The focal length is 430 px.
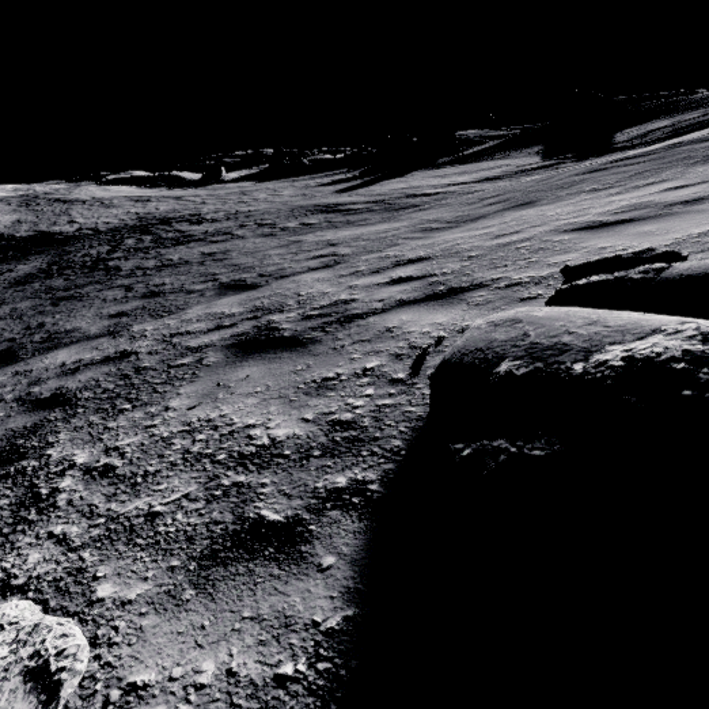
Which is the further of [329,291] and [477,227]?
[477,227]

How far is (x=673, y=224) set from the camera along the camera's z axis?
4.35 metres

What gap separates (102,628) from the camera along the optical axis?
1.48 metres

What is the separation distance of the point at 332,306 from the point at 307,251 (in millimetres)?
5275

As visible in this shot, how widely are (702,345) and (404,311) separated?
106 inches

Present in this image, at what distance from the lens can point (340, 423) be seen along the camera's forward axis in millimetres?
2386

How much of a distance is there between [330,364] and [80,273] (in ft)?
47.5

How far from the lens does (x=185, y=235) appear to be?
1832 centimetres

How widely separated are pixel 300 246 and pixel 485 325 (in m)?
9.13

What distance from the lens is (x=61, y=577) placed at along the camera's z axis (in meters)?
1.79

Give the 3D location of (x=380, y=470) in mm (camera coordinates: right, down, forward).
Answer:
(106, 493, 1892)

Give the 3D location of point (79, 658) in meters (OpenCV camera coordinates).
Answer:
(-0.85, 0.93, 1.31)

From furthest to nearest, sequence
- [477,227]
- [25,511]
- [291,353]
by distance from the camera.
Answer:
[477,227] → [291,353] → [25,511]

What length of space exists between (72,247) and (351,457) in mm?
25517

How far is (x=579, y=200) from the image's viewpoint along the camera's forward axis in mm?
7602

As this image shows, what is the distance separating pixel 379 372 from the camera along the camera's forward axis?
9.44 feet

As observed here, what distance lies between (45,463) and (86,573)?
170 cm

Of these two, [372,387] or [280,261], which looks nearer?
[372,387]

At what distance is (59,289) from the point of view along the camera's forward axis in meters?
12.2

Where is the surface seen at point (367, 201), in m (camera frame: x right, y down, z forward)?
(0.53, -7.04, 19.79)

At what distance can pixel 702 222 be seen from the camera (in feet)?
13.5

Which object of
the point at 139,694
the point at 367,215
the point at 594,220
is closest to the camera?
the point at 139,694

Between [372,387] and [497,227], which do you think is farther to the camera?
[497,227]
